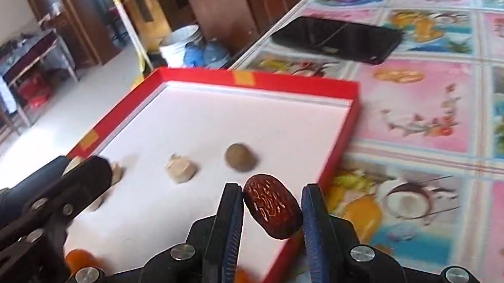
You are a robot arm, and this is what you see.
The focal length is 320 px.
[request] If image x increased to the left instead, would the x of the oranges minus the x of the brown ball be negative or positive?
[reply] positive
[request] If you average the pixel positions of the date and the oranges, is the result to the left or right of the date?
[reply] left
[request] If a torch held at the camera lights two identical objects, which ends up lit more strongly, the date or the brown ball?
[reply] the date
[request] Tearing strips off a print of this image starting at its bottom, which of the oranges or the brown ball is torn away first?
[reply] the oranges
[request] If a lamp at the camera lit two equally pale objects, which would get more light, the date or the oranges?
[reply] the date
